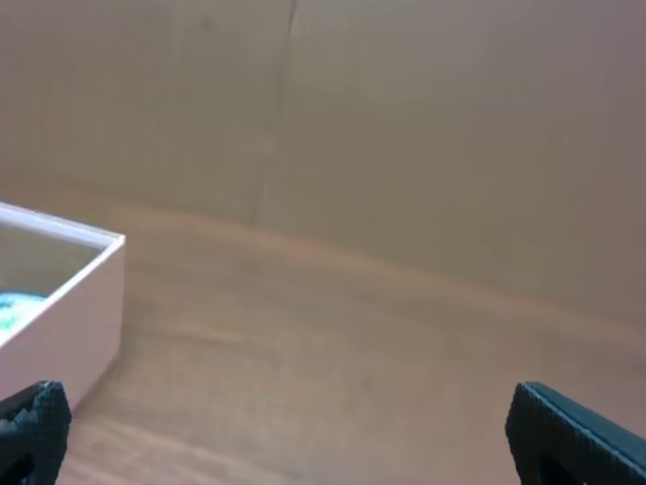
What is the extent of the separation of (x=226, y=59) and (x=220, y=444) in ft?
1.434

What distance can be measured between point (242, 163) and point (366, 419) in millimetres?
368

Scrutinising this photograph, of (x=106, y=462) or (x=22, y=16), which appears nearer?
(x=106, y=462)

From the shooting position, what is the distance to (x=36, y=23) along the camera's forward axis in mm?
549

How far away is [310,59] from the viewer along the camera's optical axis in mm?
547

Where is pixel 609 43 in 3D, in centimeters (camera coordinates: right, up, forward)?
(30.6, 21.3, 52.1)

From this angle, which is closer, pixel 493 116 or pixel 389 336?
pixel 389 336

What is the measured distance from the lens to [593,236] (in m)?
0.608

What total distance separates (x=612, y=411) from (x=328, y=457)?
0.969 ft

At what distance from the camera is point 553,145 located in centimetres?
56.6

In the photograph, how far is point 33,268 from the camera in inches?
13.14

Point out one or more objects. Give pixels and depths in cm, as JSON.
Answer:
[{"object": "brown cardboard wall", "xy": [429, 128], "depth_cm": 56.9}, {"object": "box wall", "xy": [80, 321], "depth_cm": 28.3}]

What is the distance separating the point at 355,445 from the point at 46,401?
0.287 meters

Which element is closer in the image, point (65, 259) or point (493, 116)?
point (65, 259)

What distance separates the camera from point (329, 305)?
1.641 feet

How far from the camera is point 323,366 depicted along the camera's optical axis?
0.407 meters

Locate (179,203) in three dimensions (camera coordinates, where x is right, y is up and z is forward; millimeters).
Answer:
(-202, 54, 635)

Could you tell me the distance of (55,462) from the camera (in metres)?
0.088
